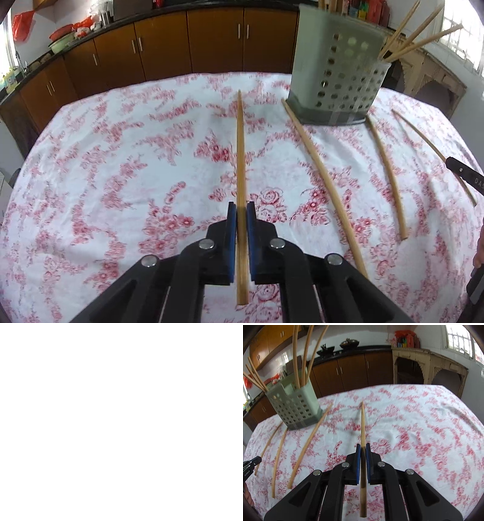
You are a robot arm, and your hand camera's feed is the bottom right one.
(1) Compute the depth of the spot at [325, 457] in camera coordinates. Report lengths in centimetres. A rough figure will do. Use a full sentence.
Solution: Seen from the camera, the spot at [325, 457] lies at a depth of 16 cm.
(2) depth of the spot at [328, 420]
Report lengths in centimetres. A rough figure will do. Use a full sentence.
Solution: The spot at [328, 420] lies at roughly 23 cm from the camera.
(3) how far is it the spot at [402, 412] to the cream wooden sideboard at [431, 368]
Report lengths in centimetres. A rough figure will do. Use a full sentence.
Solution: The cream wooden sideboard at [431, 368] lies at a distance from the spot at [402, 412] of about 63 cm.
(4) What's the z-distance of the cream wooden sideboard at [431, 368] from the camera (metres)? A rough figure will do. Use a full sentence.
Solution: The z-distance from the camera to the cream wooden sideboard at [431, 368] is 0.48 m.
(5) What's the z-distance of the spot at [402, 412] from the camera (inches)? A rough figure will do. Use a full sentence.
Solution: The spot at [402, 412] sits 9 in from the camera.
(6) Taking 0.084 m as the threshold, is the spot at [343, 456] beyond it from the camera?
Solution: Yes
